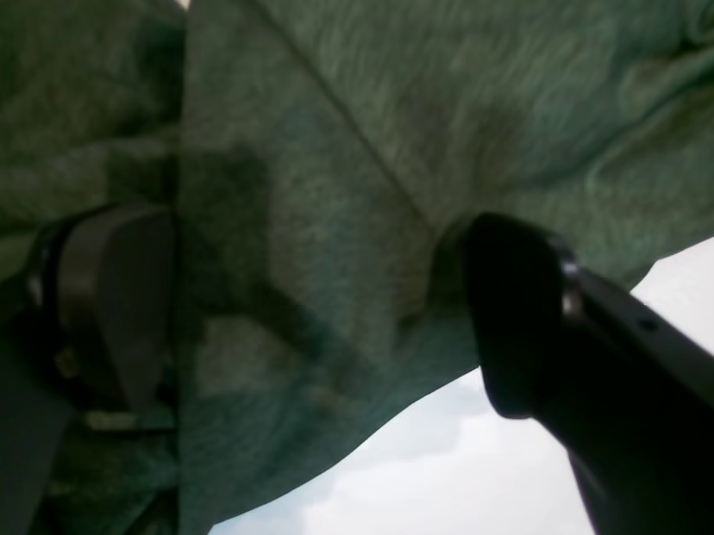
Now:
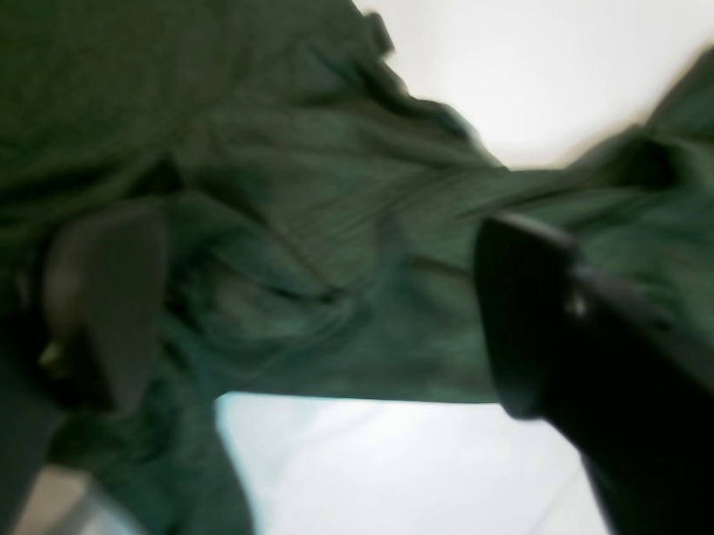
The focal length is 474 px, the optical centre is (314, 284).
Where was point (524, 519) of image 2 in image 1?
out of view
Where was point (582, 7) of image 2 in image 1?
out of view
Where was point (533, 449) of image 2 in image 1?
out of view
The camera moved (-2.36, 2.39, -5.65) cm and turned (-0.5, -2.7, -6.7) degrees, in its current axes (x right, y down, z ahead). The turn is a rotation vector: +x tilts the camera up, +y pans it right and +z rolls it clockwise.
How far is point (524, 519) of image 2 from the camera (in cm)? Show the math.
Match in image 1: out of view, so can't triangulate
Estimated depth ≈ 23.9 cm
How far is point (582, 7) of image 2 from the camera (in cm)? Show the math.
Match in image 1: out of view, so can't triangulate
Estimated depth ≈ 17.7 cm
